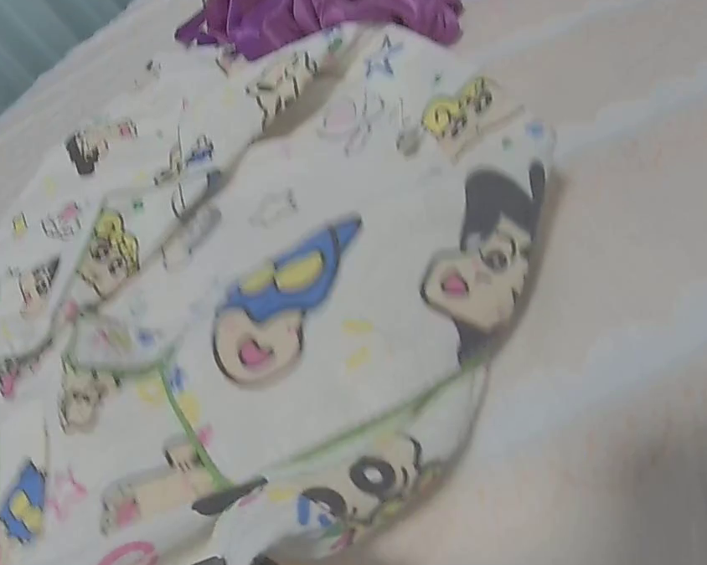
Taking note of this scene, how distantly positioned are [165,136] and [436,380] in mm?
234

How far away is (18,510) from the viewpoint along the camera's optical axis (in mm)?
125

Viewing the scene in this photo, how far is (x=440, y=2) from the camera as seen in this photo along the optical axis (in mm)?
220

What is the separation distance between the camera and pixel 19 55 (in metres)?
1.10

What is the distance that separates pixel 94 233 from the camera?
21.3cm

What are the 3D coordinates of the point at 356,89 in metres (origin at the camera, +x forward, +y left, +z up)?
(0.206, -0.005, 0.092)

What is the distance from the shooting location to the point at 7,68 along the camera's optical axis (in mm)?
1105

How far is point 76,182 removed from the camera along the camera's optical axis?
27.6cm

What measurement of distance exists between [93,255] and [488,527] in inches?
8.65

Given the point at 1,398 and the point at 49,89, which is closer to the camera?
the point at 1,398

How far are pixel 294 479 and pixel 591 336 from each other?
8.5cm

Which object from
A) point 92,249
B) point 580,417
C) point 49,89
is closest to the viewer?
point 580,417

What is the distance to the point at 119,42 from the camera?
656mm

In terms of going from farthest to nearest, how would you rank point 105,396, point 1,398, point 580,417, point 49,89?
point 49,89 > point 1,398 > point 105,396 > point 580,417

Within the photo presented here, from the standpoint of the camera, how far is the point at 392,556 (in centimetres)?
9.3

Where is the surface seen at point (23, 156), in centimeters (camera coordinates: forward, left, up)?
(47.3, 43.4, 18.9)

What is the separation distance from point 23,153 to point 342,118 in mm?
548

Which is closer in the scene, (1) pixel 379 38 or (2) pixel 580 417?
(2) pixel 580 417

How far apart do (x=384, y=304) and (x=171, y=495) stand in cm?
8.1

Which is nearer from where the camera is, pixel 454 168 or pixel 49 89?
pixel 454 168

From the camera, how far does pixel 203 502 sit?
10.2cm

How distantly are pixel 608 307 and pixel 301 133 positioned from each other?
0.516 feet

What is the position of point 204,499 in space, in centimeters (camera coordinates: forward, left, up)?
(10.3, 3.8, -5.9)
